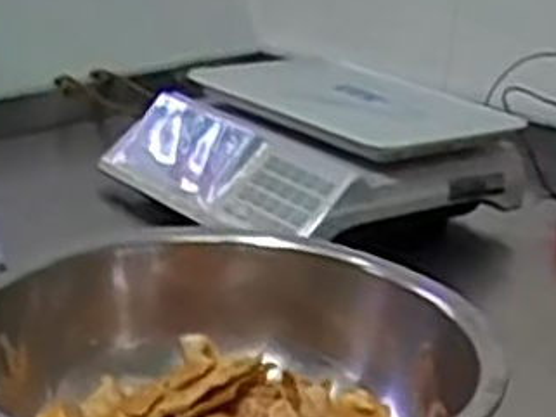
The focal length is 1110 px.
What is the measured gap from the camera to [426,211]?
3.357 ft

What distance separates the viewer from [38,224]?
3.761 ft

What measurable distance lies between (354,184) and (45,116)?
553 millimetres

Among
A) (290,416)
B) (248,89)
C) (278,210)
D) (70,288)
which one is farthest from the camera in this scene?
(248,89)

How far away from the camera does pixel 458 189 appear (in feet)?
3.52

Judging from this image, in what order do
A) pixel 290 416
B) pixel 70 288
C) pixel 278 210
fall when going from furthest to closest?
pixel 278 210 → pixel 70 288 → pixel 290 416

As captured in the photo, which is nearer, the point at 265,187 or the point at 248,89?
the point at 265,187

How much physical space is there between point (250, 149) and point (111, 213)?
0.658 ft

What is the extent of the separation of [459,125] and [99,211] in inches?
15.47

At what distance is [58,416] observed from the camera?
29.11 inches

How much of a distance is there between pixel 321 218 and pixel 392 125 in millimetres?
150

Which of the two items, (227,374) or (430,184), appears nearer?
(227,374)

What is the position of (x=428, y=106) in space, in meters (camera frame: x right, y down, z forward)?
(0.150, -0.102, 1.106)

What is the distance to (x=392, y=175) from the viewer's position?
3.323 ft

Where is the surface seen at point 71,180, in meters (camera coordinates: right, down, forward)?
(-0.225, -0.030, 1.243)

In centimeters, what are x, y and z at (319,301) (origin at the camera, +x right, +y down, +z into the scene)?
(3.2, 7.2, 84.7)

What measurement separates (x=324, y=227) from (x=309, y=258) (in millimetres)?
162

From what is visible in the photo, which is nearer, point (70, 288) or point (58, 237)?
point (70, 288)

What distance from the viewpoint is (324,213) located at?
0.97 metres

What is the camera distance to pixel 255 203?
40.58 inches

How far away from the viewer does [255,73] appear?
1.17 metres

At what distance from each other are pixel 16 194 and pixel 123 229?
13.0 centimetres

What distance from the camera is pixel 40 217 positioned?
1.16 metres
